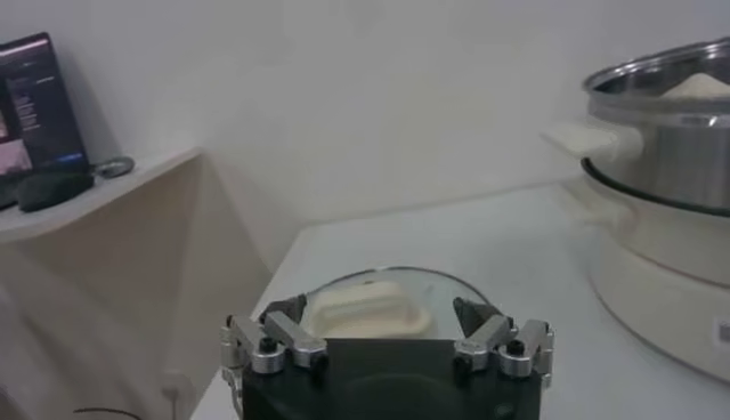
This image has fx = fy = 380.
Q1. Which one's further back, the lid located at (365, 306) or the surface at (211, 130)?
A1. the surface at (211, 130)

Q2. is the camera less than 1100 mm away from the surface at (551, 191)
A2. yes

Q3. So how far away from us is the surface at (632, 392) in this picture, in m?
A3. 0.298 m

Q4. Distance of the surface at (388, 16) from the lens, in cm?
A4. 61.1 cm

